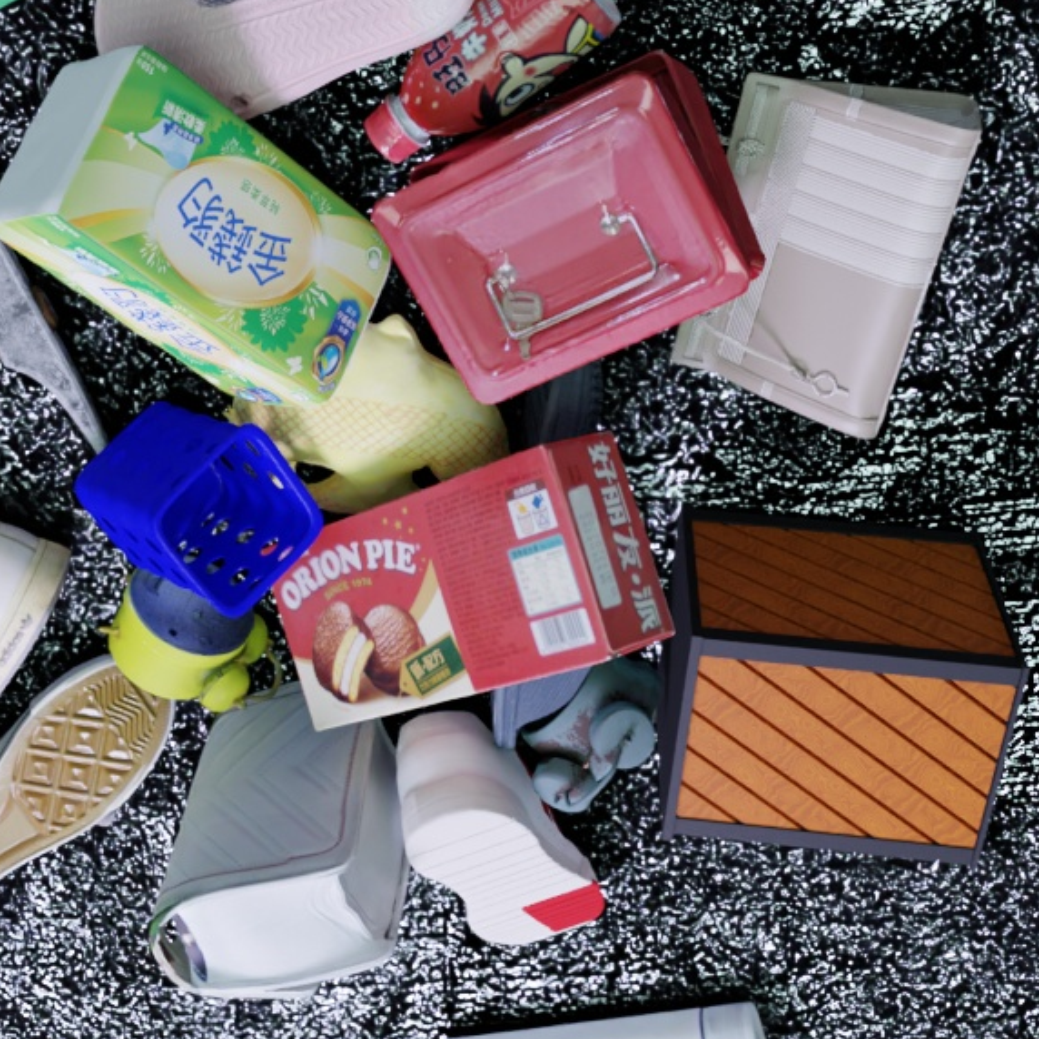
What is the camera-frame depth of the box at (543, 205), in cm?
84.8
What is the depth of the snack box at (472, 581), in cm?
91.7
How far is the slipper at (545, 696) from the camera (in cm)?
96.8
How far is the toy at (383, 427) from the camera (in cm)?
96.3
